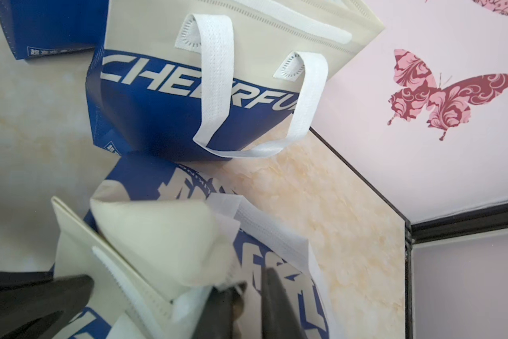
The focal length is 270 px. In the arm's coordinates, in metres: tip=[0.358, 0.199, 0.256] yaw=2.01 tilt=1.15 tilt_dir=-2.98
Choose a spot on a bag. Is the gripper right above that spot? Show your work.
Bag: at (197, 4)
Spot straight below the gripper: (246, 286)
Error right in the picture ~ -0.033 m
Error up in the picture ~ 0.147 m
Picture right, in the arm's axes = (cos(yaw), sin(yaw)) = (cos(2.01), sin(2.01)) = (-0.425, 0.905)
Picture up, in the arm's axes = (-sin(yaw), cos(yaw)) = (-0.905, -0.425)
Move = error right * picture right + error up * picture up = -0.033 * (-0.425, 0.905) + 0.147 * (-0.905, -0.425) = (-0.119, -0.092) m
Goal = tip + move = (0.358, 0.199) + (-0.119, -0.092) = (0.239, 0.107) m
Length of the move = sqrt((-0.119)**2 + (-0.092)**2) = 0.150 m
Lined up (within 0.02 m)? 0.150 >= 0.02, so no
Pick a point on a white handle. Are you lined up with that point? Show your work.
White handle: at (215, 27)
Spot straight below the gripper: (246, 286)
Error right in the picture ~ -0.018 m
Error up in the picture ~ 0.138 m
Picture right, in the arm's axes = (cos(yaw), sin(yaw)) = (cos(2.01), sin(2.01)) = (-0.425, 0.905)
Picture up, in the arm's axes = (-sin(yaw), cos(yaw)) = (-0.905, -0.425)
Move = error right * picture right + error up * picture up = -0.018 * (-0.425, 0.905) + 0.138 * (-0.905, -0.425) = (-0.117, -0.075) m
Goal = tip + move = (0.358, 0.199) + (-0.117, -0.075) = (0.241, 0.124) m
Length of the move = sqrt((-0.117)**2 + (-0.075)**2) = 0.139 m
Lined up (within 0.02 m)? 0.139 >= 0.02, so no
